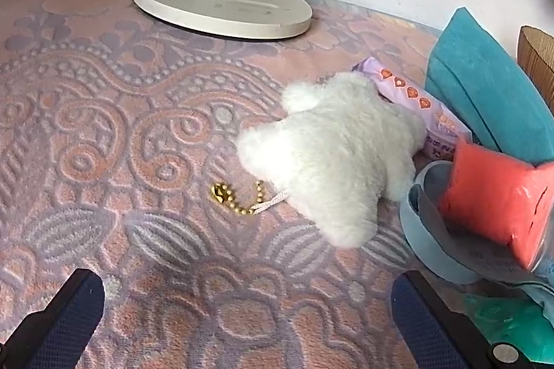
[INFO] distance camera to the white plush star at (335, 151) (centimetres): 16
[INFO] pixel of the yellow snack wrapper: yellow snack wrapper not found
[INFO] pink wrapper pixel: (421, 107)
